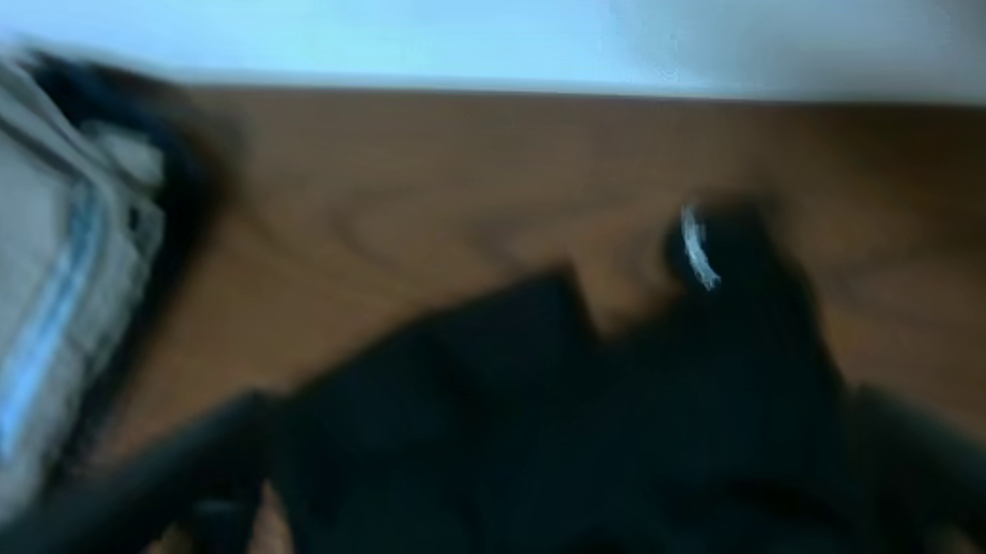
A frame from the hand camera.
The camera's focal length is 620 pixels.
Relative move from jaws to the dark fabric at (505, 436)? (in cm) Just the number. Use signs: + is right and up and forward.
[-2.7, -18.4, +18.5]
